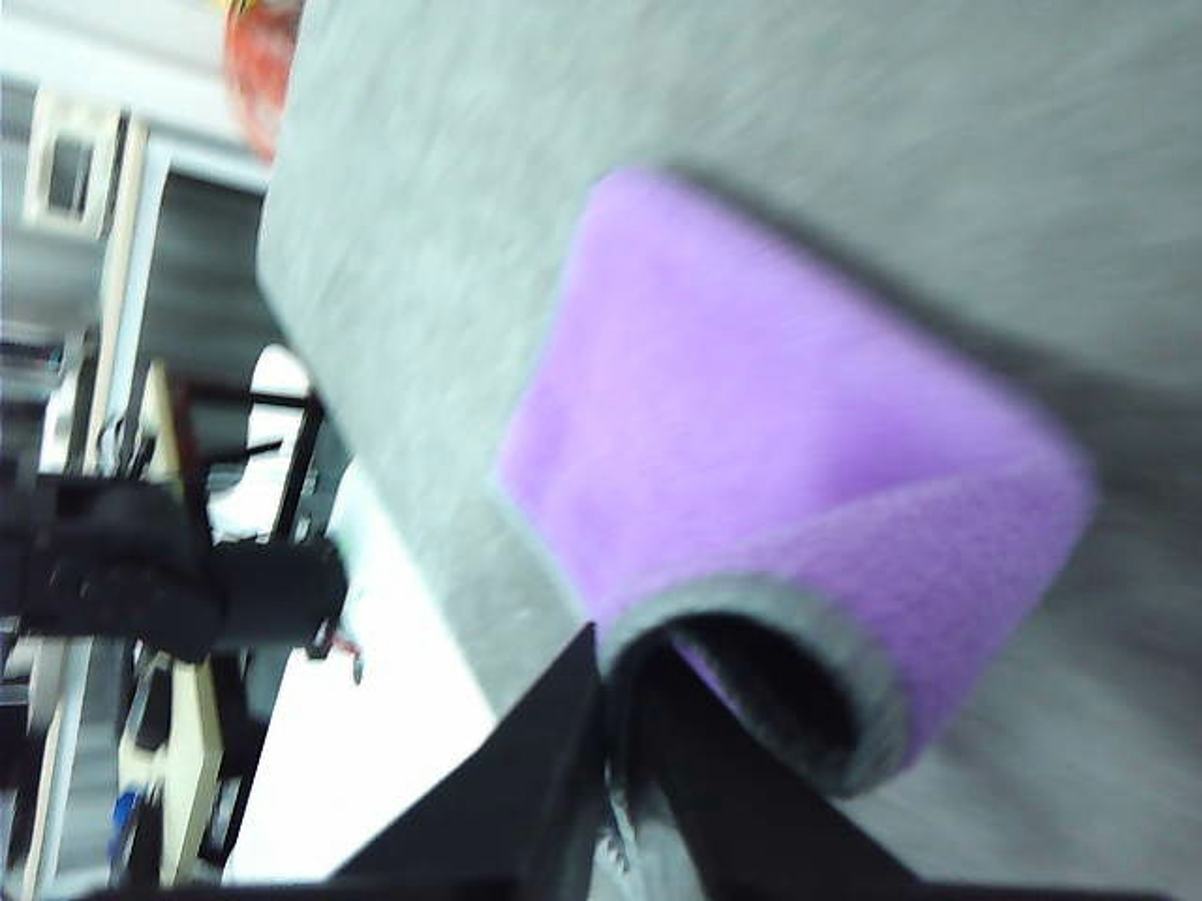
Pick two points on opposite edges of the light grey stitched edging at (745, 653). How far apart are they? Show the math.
True span ≈ 3.3 cm
Edge pixels: (643, 599), (908, 739)
Apparent span = sqrt((908 - 643)^2 + (739 - 599)^2) = 300 px
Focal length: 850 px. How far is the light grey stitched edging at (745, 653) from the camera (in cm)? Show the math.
Depth = focal length * true span / apparent span = 850 * 3.3 / 300 = 9.3 cm
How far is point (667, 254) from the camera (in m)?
0.22
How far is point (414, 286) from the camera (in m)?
0.42
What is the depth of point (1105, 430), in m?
0.14
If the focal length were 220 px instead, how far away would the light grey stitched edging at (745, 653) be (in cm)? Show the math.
Depth = focal length * true span / apparent span = 220 * 3.3 / 300 = 2.4 cm
